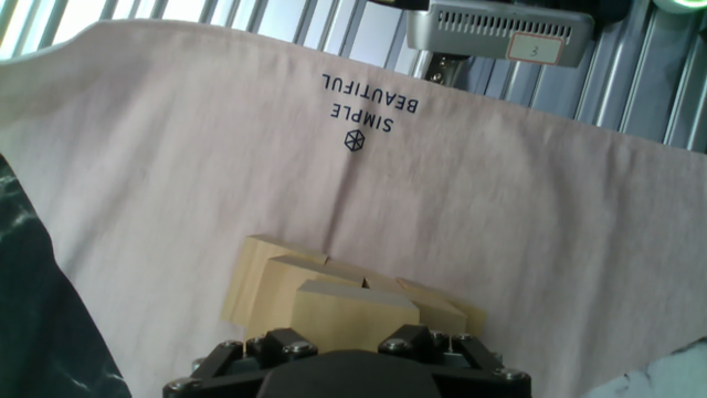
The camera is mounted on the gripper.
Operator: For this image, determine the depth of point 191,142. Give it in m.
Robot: 0.41m.
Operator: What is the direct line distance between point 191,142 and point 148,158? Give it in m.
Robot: 0.04m.
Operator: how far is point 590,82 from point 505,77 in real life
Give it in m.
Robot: 0.07m.
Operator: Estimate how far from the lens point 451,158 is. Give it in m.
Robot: 0.42m.
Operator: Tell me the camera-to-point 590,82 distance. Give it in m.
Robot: 0.43m.
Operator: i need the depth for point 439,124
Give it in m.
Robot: 0.42m.
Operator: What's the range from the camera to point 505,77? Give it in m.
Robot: 0.43m.
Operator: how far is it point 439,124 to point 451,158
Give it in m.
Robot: 0.03m.
